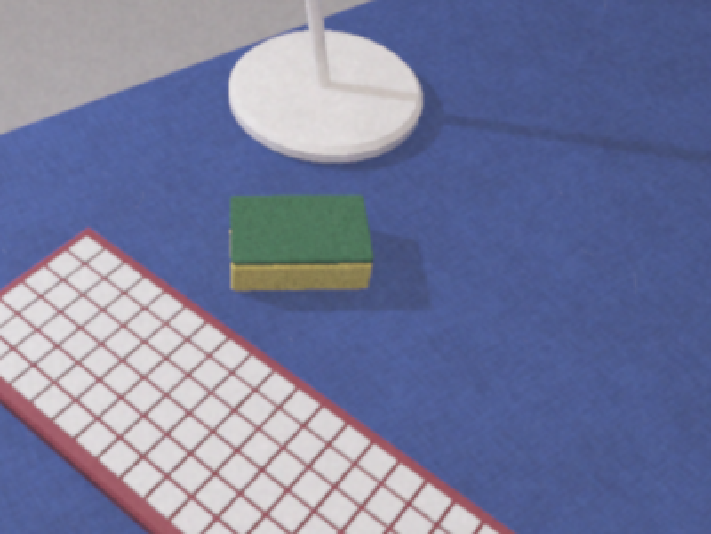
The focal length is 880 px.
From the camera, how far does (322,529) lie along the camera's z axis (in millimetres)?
482

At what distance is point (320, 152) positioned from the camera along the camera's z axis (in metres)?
0.685

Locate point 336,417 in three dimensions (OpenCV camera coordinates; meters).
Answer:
(-0.012, 0.090, 0.529)

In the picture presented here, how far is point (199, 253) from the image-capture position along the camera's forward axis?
24.51 inches

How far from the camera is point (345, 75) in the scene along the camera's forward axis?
0.745 meters

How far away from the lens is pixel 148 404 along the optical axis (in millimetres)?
519

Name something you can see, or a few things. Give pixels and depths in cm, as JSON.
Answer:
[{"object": "keyboard", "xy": [242, 472], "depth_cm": 49.8}, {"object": "sponge", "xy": [299, 242], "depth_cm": 59.5}]

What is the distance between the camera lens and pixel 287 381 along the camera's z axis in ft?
1.775

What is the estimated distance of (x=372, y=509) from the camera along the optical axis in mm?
493

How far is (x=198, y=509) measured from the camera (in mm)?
480
